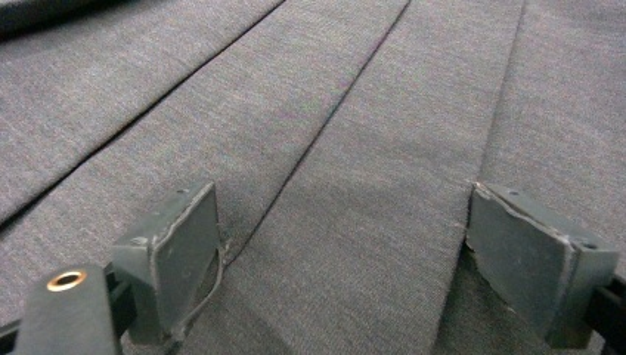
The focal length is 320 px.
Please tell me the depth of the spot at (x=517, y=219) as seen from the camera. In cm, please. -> 7
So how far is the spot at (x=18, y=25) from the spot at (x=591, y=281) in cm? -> 23
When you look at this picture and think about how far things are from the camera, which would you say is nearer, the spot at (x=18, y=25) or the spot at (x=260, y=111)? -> spot at (x=260, y=111)
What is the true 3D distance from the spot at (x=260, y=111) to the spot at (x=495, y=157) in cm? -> 8
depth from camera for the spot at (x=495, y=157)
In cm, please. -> 10
